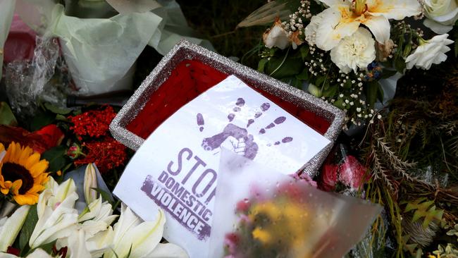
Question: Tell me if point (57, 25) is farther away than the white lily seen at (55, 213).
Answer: yes

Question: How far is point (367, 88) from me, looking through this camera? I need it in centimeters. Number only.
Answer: 145.3

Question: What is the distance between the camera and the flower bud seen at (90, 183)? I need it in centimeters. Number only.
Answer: 140.1

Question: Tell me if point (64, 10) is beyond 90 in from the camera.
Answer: no

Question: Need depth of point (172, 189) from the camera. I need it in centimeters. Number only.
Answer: 130.3

